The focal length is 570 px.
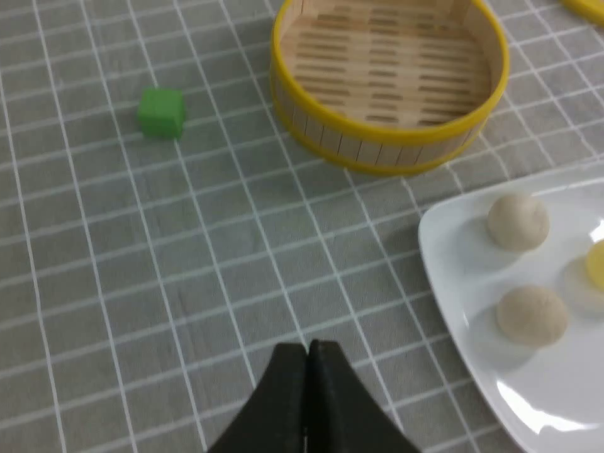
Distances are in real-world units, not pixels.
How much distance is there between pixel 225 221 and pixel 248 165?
0.214ft

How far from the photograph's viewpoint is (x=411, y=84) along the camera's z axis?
1.851 ft

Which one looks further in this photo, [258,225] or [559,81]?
[559,81]

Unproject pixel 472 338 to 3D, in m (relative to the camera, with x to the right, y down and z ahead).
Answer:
(0.142, 0.093, 0.476)

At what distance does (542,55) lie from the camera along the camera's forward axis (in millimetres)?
651

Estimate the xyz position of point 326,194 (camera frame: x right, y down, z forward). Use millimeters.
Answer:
(23, -31, 542)

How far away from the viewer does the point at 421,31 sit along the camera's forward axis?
59.7 cm

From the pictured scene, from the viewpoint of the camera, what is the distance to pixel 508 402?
0.453m

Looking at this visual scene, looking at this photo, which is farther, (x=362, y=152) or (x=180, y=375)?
(x=362, y=152)

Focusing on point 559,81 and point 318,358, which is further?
point 559,81

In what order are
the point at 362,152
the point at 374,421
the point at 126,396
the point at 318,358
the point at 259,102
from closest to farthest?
the point at 374,421, the point at 318,358, the point at 126,396, the point at 362,152, the point at 259,102

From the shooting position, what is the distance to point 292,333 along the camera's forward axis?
47.4 cm

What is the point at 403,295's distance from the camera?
19.61 inches

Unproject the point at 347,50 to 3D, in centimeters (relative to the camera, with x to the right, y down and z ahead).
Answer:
(4.6, -17.8, 58.0)

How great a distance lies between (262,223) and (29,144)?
23.9cm

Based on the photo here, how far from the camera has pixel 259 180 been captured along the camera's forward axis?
54.3cm

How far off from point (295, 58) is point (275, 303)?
0.807 feet

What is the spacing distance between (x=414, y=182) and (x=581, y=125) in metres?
0.200

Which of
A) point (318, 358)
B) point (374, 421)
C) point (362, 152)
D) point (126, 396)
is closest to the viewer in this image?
point (374, 421)

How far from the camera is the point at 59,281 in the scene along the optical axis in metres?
0.480

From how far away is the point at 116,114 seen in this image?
1.865 ft

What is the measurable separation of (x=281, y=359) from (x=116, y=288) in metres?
0.407

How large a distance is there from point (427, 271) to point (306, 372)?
0.406 m
